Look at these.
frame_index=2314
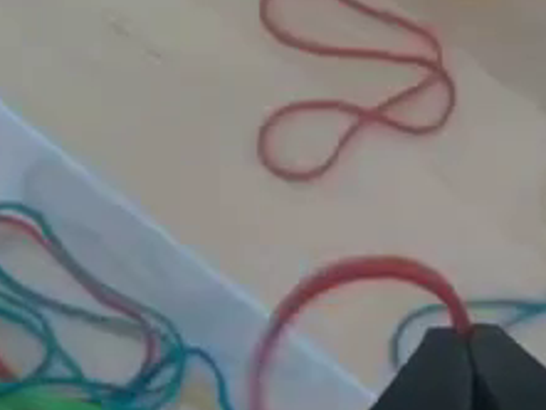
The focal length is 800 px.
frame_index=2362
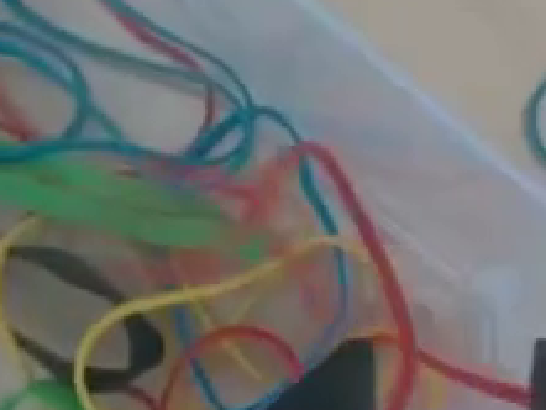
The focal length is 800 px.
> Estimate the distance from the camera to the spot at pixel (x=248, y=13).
About 20 cm.
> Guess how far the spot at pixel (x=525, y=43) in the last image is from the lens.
About 19 cm.
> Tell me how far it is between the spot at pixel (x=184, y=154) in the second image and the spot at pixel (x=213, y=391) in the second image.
About 6 cm.
